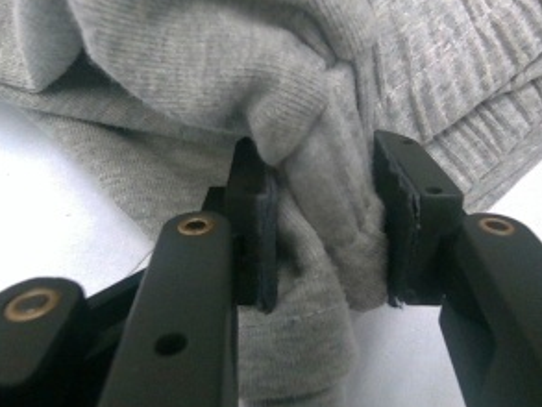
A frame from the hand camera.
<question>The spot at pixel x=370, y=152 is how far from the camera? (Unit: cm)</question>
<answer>8.1</answer>
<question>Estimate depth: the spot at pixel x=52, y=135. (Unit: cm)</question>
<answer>10.1</answer>
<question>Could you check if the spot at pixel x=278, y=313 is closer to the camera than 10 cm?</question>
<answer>Yes.</answer>
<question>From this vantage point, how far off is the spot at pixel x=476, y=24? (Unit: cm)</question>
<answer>9.0</answer>
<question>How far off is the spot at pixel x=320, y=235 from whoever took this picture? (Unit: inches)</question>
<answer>3.0</answer>
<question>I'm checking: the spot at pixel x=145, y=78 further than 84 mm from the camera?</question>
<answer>No.</answer>
